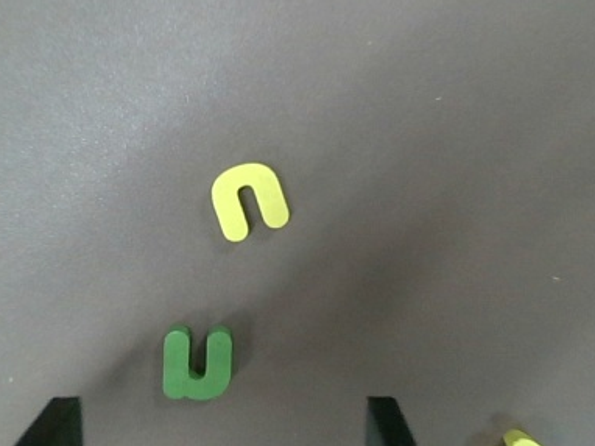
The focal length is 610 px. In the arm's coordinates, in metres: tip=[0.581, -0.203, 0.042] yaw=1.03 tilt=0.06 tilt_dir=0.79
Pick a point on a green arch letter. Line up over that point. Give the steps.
Green arch letter: pixel (198, 362)
Where the gripper would land: (224, 359)
Gap right in the picture ≈ -0.010 m
Gap up in the picture ≈ -0.003 m
Picture right, in the arm's axes = (cos(yaw), sin(yaw)) = (cos(1.03), sin(1.03)) = (0.515, 0.857)
Picture up, in the arm's axes = (-sin(yaw), cos(yaw)) = (-0.857, 0.515)
Move = gap right · picture right + gap up · picture up = -0.010 · (0.515, 0.857) + (-0.003) · (-0.857, 0.515) = (-0.003, -0.010) m
New position = tip + move = (0.581, -0.203) + (-0.003, -0.010) = (0.578, -0.213) m
Distance to move = √((-0.003)² + (-0.010)²) = 0.010 m
Already lined up (within 0.02 m)? 0.010 < 0.02, so yes
